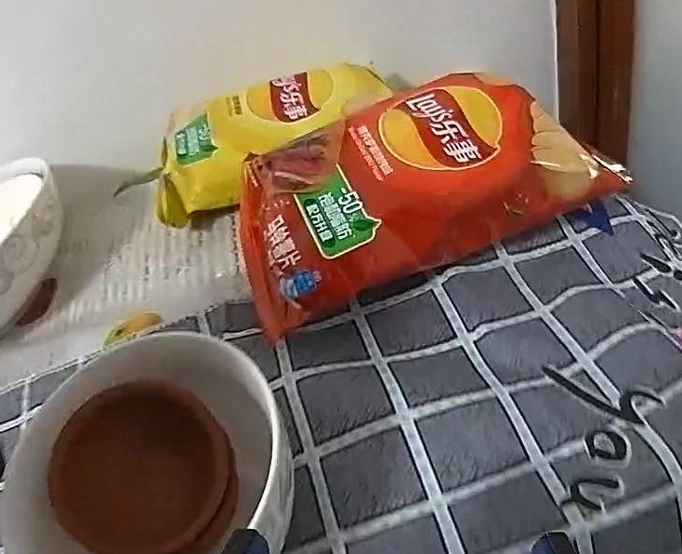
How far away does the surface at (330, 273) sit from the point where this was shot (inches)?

Along the camera's viewing axis, the surface at (330, 273) is 10.3 inches out.

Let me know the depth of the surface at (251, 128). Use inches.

The camera is separated from the surface at (251, 128) by 14.7 inches.

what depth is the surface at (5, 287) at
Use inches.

The distance between the lens and the surface at (5, 287) is 12.8 inches.

